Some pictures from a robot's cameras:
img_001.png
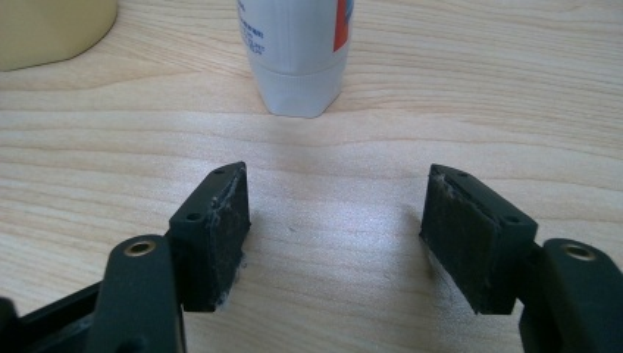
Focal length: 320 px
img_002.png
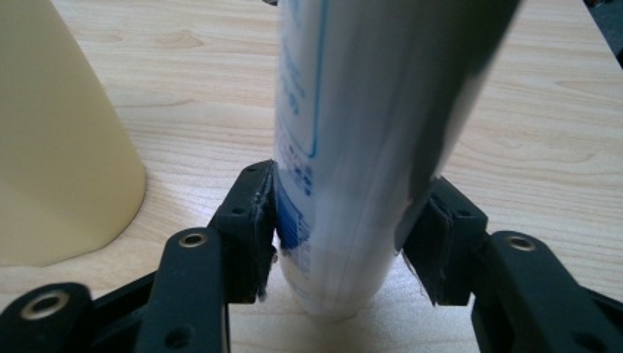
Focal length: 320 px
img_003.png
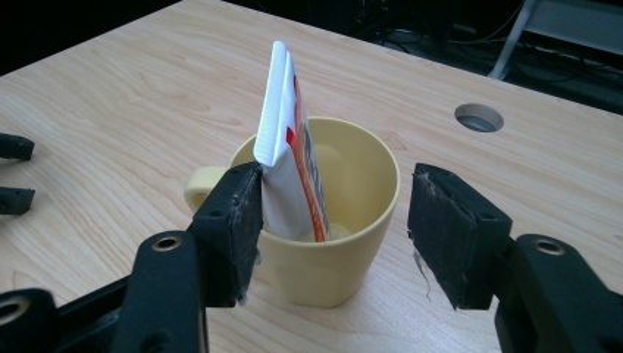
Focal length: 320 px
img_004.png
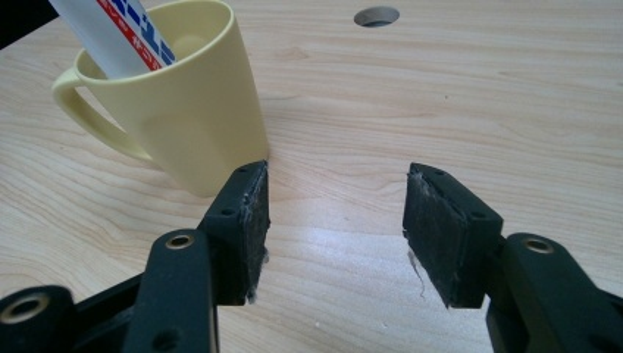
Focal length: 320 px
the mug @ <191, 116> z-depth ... 17 cm
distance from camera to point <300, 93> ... 28 cm
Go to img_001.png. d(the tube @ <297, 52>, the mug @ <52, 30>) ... 11 cm
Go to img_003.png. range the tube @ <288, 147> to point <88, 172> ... 31 cm
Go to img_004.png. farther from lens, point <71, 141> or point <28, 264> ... point <71, 141>
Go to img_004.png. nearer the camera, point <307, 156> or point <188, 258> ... point <188, 258>
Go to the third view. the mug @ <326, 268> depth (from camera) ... 15 cm
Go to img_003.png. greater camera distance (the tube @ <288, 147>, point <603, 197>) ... point <603, 197>
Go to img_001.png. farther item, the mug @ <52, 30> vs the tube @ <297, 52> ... the mug
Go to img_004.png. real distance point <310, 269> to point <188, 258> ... 12 cm
